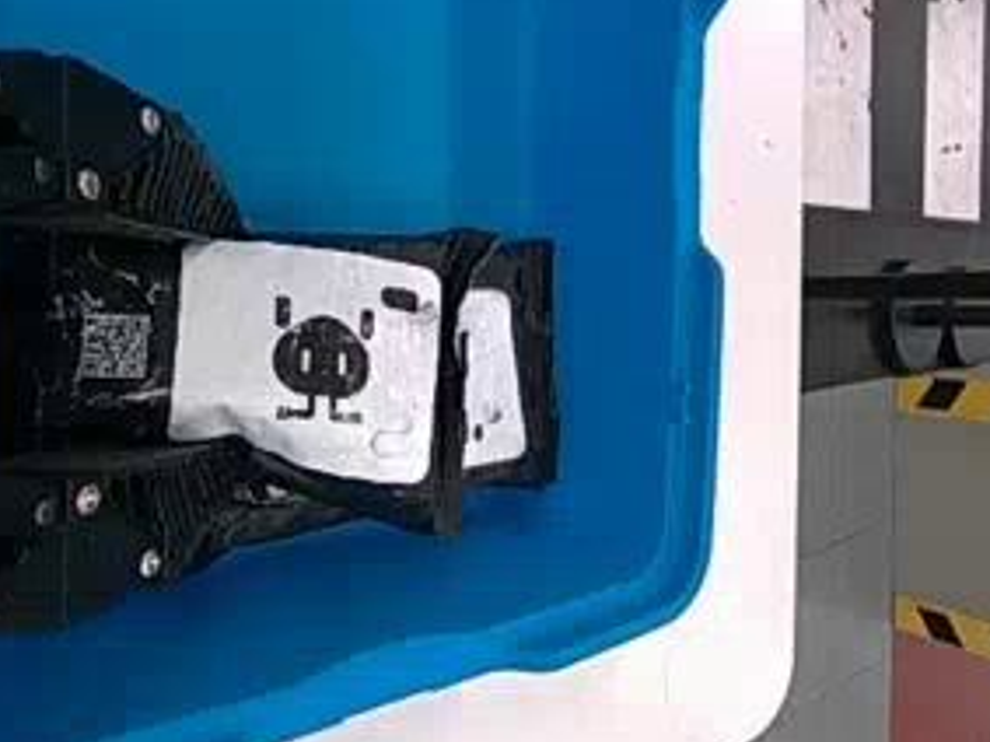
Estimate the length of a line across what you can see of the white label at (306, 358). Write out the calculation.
Real size ~ 5.1 cm
Edges: (298, 464), (316, 248)
Size in the image = sqrt((316 - 298)**2 + (464 - 248)**2) = 217 px
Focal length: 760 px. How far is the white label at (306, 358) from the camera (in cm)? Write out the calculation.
Distance = focal length * real size / size in the image = 760 * 5.1 / 217 = 17.9 cm
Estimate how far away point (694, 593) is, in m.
0.25
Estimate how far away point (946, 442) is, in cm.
202.8
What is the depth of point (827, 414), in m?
1.90
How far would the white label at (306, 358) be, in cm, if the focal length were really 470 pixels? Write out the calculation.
Distance = focal length * real size / size in the image = 470 * 5.1 / 217 = 11.0 cm
